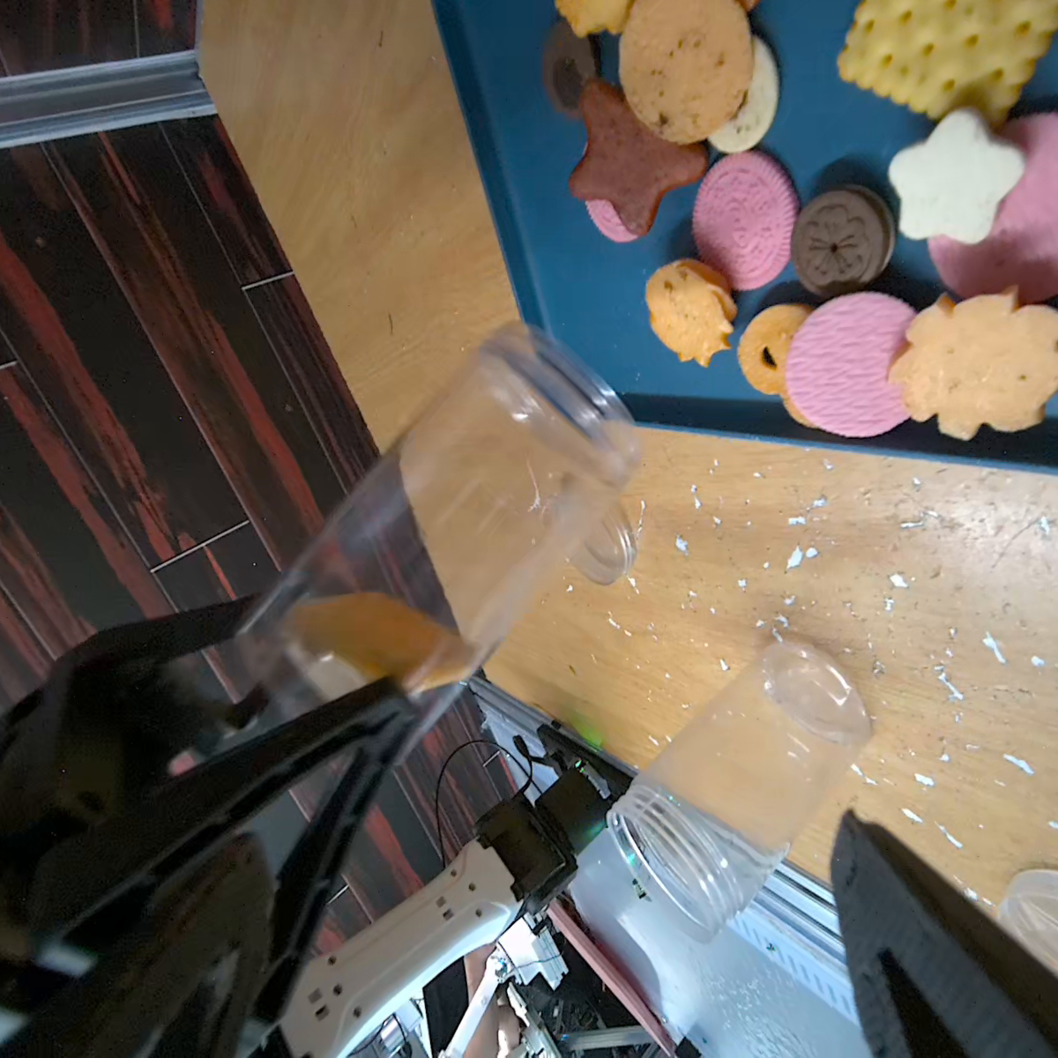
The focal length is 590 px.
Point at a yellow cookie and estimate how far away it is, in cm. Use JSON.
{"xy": [767, 336], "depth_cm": 22.2}
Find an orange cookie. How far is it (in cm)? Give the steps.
Location: (690, 306)
Opposite edges: (655, 272), (728, 344)
Size in the image = sqrt((728 - 655)^2 + (344 - 272)^2) = 103 px
True size ≈ 3.9 cm
Distance = focal length * true size / size in the image = 590 * 3.9 / 103 = 22.3 cm
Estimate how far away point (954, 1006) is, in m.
0.07
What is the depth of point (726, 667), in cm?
35.7
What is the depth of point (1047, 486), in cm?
18.2
